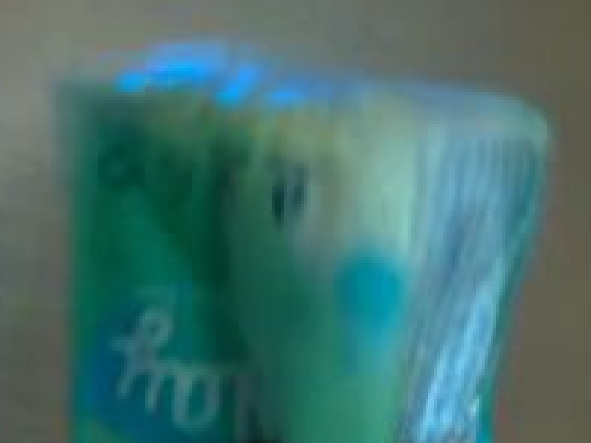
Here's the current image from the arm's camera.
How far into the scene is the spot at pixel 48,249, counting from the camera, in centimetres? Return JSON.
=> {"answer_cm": 31.4}
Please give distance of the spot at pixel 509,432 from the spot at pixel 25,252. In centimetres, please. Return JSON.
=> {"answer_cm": 17.7}
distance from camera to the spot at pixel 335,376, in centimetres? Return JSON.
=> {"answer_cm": 8.3}
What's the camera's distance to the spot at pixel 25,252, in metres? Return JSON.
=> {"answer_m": 0.312}
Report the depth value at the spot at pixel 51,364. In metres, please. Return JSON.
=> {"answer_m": 0.313}
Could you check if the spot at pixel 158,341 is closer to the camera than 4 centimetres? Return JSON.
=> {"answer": false}
